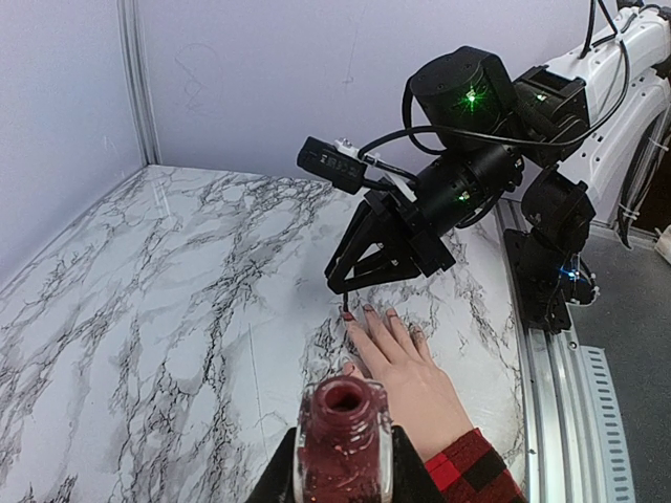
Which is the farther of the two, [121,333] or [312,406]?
[121,333]

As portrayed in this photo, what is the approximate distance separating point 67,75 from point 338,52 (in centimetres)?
48.6

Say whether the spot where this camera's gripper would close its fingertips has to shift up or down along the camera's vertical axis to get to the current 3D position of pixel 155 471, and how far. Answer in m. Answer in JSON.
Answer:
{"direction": "down", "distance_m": 0.127}

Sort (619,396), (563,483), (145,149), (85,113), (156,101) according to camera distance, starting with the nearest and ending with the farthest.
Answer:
(563,483) → (619,396) → (85,113) → (156,101) → (145,149)

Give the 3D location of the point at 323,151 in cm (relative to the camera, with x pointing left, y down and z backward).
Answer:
(1.4, -8.0, -25.8)

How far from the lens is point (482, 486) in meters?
0.198

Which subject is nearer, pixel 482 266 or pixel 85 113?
pixel 482 266

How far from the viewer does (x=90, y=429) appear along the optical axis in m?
0.251

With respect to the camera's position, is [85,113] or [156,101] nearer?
[85,113]

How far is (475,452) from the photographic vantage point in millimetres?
220

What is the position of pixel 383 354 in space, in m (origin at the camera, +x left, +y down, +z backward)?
(-0.039, 0.091, -0.324)

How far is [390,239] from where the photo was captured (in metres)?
0.289

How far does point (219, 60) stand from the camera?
1.858ft

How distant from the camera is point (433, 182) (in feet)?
0.908

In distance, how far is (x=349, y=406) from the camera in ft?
0.230

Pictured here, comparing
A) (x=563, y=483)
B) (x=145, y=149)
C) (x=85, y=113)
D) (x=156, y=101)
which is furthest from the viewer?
(x=145, y=149)

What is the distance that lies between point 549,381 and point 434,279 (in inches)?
7.42

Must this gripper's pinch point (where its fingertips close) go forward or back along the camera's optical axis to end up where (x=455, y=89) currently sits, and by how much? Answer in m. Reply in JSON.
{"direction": "forward", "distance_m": 0.120}

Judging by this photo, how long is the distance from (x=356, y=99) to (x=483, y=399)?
50.0 centimetres

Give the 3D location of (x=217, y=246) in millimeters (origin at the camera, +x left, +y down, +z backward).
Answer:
(171, -16, -467)

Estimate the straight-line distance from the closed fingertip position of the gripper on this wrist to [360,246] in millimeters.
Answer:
210

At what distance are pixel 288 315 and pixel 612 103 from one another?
1.359 feet

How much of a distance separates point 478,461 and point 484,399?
9.8 cm

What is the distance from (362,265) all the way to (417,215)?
84 mm

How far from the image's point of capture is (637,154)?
477 mm

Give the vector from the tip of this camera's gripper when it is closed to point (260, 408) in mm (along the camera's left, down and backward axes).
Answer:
(74, 82, -201)

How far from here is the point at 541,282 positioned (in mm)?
416
